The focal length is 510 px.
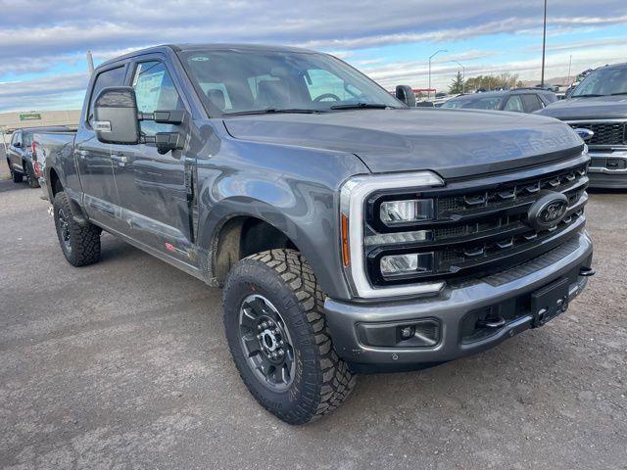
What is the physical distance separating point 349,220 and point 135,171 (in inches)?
85.2

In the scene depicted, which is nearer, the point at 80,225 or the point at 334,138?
the point at 334,138

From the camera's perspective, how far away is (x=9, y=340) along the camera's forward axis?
3.90 meters

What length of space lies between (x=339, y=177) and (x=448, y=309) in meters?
0.70

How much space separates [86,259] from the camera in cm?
557

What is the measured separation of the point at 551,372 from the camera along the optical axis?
2982mm

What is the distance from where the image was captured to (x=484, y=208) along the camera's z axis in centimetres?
219

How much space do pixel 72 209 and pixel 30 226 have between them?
3.92m

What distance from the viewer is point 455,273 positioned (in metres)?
2.17

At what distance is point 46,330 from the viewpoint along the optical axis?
4.04 m

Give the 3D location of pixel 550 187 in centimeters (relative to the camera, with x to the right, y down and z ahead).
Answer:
(115, -23, 249)

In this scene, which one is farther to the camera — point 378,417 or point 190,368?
point 190,368

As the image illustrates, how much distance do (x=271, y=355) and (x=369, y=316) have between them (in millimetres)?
797

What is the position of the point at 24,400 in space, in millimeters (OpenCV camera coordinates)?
(-1699, 978, 3031)

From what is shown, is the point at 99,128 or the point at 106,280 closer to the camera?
the point at 99,128

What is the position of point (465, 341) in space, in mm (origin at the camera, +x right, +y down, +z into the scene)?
(647, 452, 2188)

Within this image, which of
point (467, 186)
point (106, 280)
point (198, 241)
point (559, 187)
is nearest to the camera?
point (467, 186)

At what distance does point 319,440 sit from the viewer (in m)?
2.55

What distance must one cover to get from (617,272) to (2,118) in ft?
153

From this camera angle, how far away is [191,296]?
4.59m

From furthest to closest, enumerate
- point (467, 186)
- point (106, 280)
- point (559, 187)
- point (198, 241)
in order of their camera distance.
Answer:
1. point (106, 280)
2. point (198, 241)
3. point (559, 187)
4. point (467, 186)

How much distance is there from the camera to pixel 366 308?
2127 millimetres

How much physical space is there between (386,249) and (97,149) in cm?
317
